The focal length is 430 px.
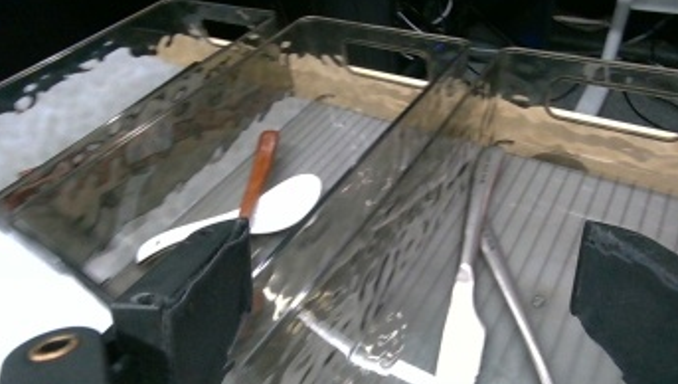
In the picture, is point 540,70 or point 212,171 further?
point 212,171

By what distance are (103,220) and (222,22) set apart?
25.4 cm

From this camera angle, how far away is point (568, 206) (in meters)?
0.272

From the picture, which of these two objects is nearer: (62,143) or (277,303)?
(277,303)

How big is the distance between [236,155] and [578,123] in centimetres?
26.4

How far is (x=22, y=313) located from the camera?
297 millimetres

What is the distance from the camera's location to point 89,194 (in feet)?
0.993

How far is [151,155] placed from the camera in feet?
1.078

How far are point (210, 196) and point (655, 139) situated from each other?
1.031 feet

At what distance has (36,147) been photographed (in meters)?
0.411

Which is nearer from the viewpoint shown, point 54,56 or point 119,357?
point 119,357

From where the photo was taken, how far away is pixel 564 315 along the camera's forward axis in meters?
0.220

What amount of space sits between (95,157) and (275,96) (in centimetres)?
16.6

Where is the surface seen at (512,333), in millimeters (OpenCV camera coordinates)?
(93, 75, 219)

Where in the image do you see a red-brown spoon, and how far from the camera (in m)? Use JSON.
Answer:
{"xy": [259, 165], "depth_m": 0.331}

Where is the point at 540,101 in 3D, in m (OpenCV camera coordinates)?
(0.139, -0.062, 0.288)

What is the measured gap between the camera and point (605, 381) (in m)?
0.193

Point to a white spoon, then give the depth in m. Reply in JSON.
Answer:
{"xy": [281, 204], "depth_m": 0.301}

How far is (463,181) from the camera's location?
0.300 metres
